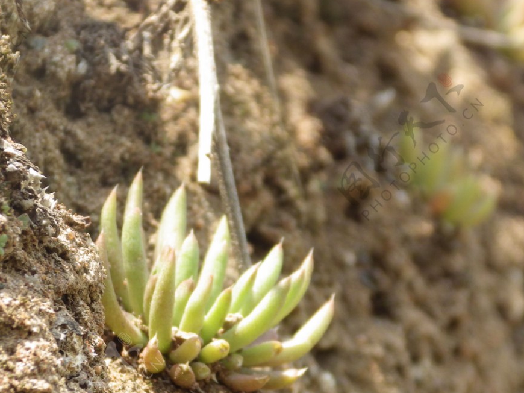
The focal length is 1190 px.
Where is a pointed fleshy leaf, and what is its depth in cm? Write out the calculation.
Location: (134, 246)
Edge pixels: (136, 313), (138, 172)
Span in pixels = √((138 − 136)² + (313 − 172)²) = 141 px
Real span ≈ 3.3 cm
Depth = focal length × real span ÷ span in pixels = 1190 × 3.3 ÷ 141 = 27.9 cm
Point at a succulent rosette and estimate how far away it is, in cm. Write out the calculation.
Location: (202, 301)
Edge pixels: (98, 239), (305, 368)
Span in pixels = √((305 − 98)² + (368 − 239)²) = 244 px
Real span ≈ 5.8 cm
Depth = focal length × real span ÷ span in pixels = 1190 × 5.8 ÷ 244 = 28.3 cm
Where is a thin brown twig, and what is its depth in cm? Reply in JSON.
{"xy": [209, 90], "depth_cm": 29.8}
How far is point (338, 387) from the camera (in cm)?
35.0
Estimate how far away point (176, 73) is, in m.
0.333
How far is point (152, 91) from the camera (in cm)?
32.5
